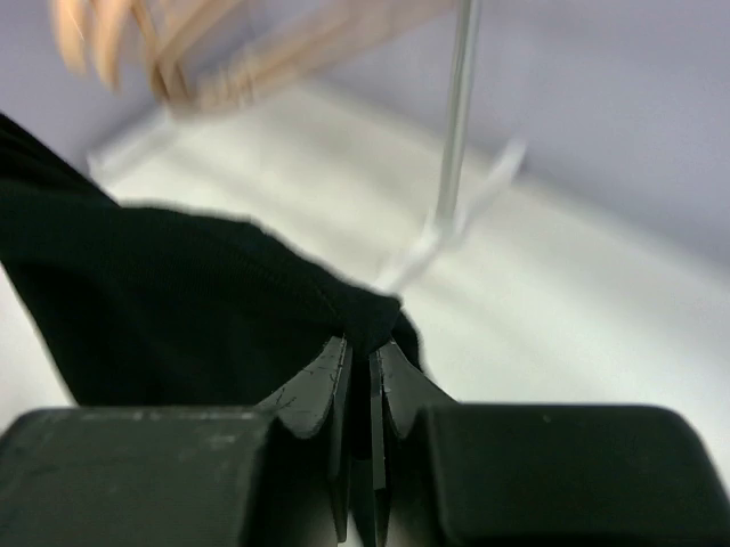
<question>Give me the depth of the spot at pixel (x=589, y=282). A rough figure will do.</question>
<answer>61 centimetres</answer>
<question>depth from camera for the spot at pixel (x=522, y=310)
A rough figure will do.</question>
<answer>59 centimetres</answer>
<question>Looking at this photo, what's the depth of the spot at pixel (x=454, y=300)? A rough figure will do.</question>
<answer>60 centimetres</answer>
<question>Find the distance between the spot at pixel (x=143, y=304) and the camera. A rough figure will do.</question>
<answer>18 centimetres</answer>
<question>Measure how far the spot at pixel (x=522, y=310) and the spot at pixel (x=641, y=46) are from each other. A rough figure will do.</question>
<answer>33 centimetres</answer>
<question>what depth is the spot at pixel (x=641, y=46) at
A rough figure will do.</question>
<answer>49 centimetres</answer>
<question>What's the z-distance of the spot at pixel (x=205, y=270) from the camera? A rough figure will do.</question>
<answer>17 centimetres</answer>
